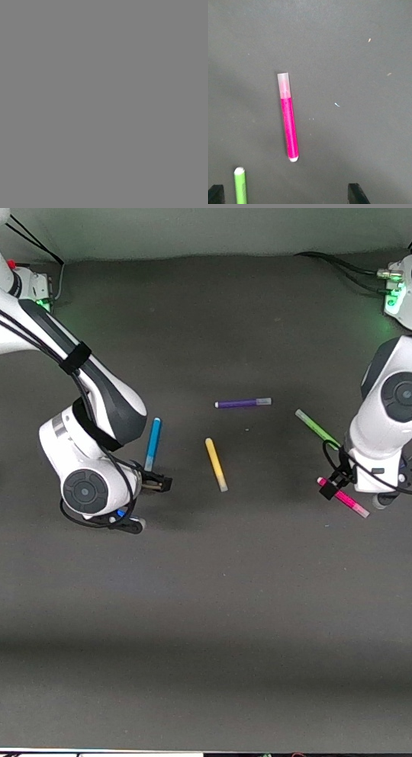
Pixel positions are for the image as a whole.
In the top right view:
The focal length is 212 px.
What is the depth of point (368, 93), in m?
0.301
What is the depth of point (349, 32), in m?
0.284
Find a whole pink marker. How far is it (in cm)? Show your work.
Pixel: (288, 117)
Edges: (282, 73), (294, 161)
Apparent size = √((294 - 282)² + (161 - 73)²) = 89 px
Real size ≈ 13.4 cm
Distance from the camera = focal length × real size / apparent size = 212 × 13.4 / 89 = 31.9 cm
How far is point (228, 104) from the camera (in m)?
0.319
